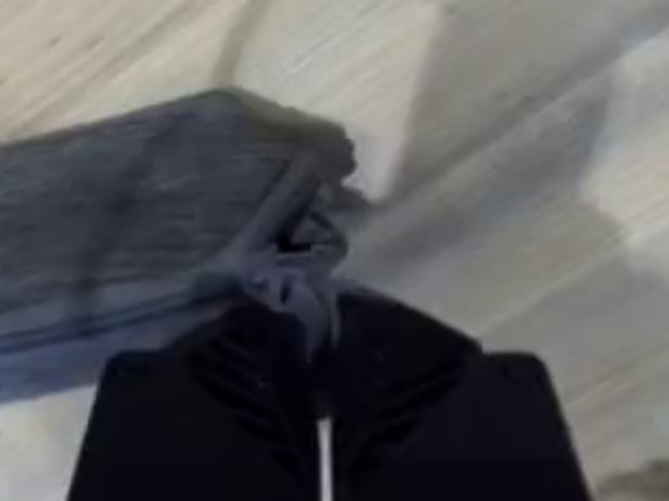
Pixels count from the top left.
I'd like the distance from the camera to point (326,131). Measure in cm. 26.9 cm
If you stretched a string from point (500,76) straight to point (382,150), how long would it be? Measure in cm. 4.6 cm
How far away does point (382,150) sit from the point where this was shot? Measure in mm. 268 mm
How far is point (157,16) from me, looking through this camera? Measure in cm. 26.5 cm
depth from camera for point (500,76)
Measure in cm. 26.0 cm
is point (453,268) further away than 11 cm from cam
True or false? True
